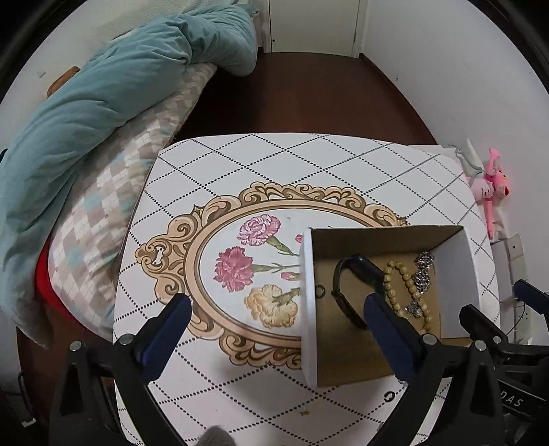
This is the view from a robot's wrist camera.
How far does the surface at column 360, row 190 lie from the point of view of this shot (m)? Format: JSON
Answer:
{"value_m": 0.255}
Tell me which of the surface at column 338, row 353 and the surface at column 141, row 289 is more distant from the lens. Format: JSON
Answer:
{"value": "surface at column 141, row 289"}
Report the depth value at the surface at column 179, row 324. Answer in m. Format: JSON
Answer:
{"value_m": 0.090}
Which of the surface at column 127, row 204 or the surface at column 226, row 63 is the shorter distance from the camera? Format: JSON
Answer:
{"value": "surface at column 127, row 204"}
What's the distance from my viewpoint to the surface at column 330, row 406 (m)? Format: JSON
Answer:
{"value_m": 0.157}
